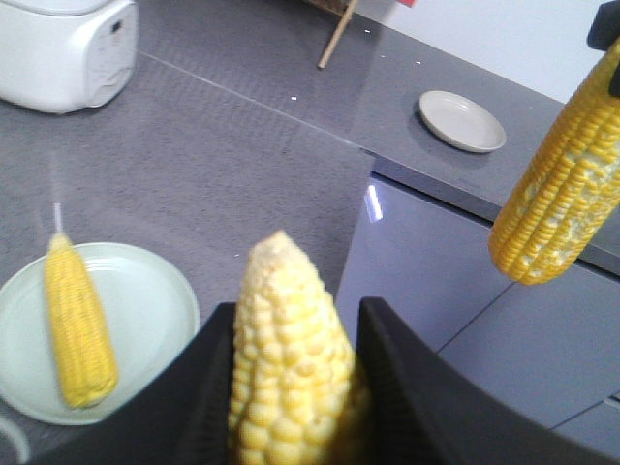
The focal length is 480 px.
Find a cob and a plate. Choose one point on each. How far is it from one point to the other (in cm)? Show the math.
Cob: pixel (300, 397), depth ~ 8.3 cm
Plate: pixel (457, 120), depth ~ 103.1 cm
Gap in the image plane ~ 40.5 cm
Depth gap = 103.1 - 8.3 = 94.8 cm
Straight-line distance = sqrt(gap in the image plane**2 + depth gap**2) = sqrt(40.5**2 + 94.8**2) = 103.1 cm
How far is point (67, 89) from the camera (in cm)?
63.8
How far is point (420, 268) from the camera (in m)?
1.034
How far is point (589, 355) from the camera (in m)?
1.065
